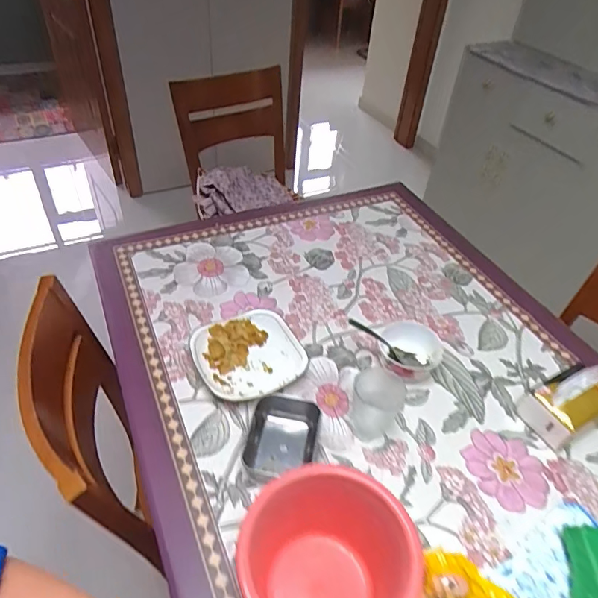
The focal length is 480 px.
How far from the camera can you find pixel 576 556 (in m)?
0.61

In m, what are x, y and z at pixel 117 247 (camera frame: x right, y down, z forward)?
(-0.385, -0.108, 1.020)

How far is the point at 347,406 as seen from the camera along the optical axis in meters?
0.80

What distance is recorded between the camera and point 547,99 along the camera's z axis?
167.9 cm

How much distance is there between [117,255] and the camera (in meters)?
1.01

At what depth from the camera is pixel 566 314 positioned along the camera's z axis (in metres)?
1.17

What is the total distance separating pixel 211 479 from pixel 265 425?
4.61 inches

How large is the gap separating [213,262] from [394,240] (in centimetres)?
42.4

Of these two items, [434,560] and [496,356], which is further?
[496,356]

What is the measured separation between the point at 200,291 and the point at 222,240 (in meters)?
0.17

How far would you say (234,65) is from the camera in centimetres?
210.9

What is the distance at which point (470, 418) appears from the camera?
79.8cm

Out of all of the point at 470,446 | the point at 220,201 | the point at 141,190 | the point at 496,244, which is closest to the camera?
the point at 470,446

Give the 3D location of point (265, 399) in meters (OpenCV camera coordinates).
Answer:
(-0.052, 0.157, 0.752)

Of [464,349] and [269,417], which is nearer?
[269,417]

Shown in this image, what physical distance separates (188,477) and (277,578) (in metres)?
0.18

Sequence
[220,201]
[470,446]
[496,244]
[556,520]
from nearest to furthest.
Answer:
[556,520], [470,446], [220,201], [496,244]

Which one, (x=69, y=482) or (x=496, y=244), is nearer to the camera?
(x=69, y=482)

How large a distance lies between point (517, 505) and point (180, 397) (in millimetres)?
536

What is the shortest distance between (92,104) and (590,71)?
196.5cm

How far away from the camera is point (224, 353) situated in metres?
0.83

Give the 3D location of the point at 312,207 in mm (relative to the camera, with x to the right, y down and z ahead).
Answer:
(32, -223, 1177)

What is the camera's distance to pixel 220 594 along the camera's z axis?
0.59 m
